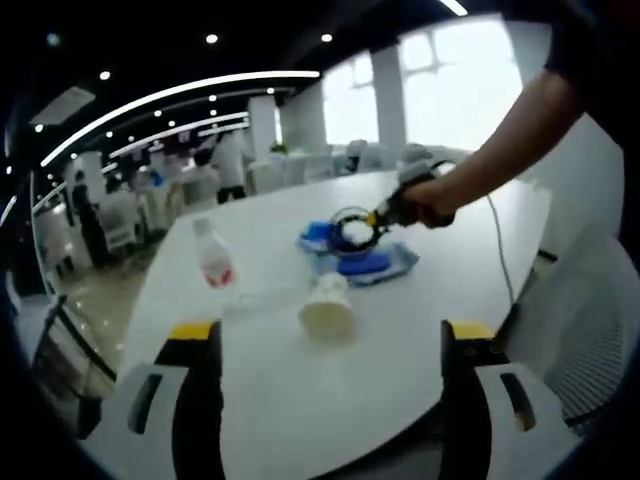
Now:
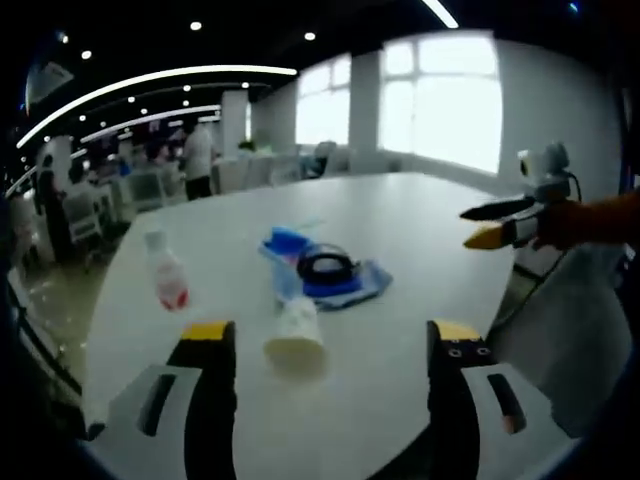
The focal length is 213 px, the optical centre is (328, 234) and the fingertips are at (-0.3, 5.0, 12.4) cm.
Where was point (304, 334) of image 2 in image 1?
[335, 299]
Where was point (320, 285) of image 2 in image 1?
[351, 261]
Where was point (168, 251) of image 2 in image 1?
[214, 234]
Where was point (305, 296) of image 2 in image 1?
[338, 273]
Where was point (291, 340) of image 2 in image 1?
[323, 304]
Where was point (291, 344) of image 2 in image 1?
[323, 308]
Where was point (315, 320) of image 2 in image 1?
[346, 290]
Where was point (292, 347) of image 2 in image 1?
[324, 311]
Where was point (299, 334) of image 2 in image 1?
[331, 299]
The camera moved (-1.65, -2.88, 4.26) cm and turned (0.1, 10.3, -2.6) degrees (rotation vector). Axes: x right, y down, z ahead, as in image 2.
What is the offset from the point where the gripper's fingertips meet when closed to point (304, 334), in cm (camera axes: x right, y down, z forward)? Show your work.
In image 1: (335, 299)
Lens distortion: too large to triangulate
Depth: about 22.2 cm
Right of the camera: about -2.7 cm
Down from the camera: about 11.3 cm
From the fingertips = (right, down, depth) - fingertips = (-2.7, 11.3, 22.2) - (-0.3, 5.0, 12.4) = (-2.4, 6.3, 9.8) cm
Between the fingers? no
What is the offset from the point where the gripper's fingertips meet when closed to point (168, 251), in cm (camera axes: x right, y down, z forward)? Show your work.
In image 1: (214, 234)
Lens distortion: too large to triangulate
Depth: about 22.5 cm
Right of the camera: about -21.4 cm
Down from the camera: about 2.2 cm
From the fingertips = (right, down, depth) - fingertips = (-21.4, 2.2, 22.5) - (-0.3, 5.0, 12.4) = (-21.1, -2.8, 10.1) cm
Between the fingers? no
